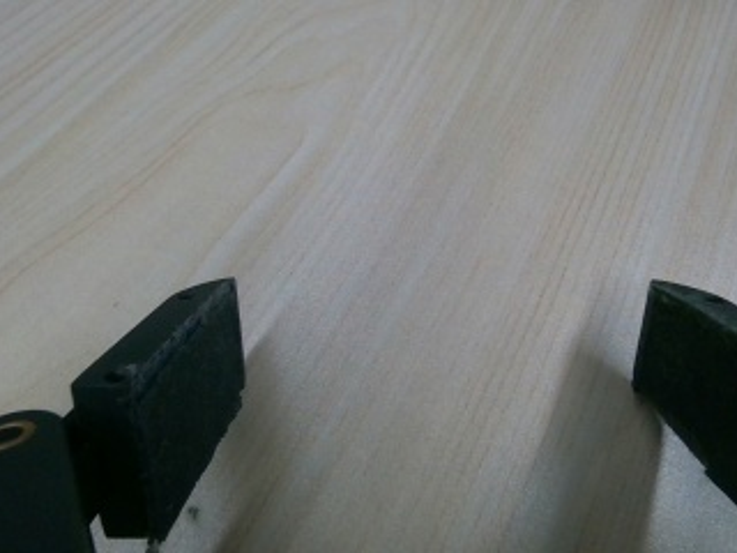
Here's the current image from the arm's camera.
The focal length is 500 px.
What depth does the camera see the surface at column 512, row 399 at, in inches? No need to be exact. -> 4in
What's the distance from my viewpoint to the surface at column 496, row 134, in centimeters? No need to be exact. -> 13cm
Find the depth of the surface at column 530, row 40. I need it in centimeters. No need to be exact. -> 15cm
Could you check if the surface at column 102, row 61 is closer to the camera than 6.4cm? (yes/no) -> no
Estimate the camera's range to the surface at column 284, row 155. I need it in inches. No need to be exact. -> 5in
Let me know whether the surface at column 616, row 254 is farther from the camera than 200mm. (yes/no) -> no
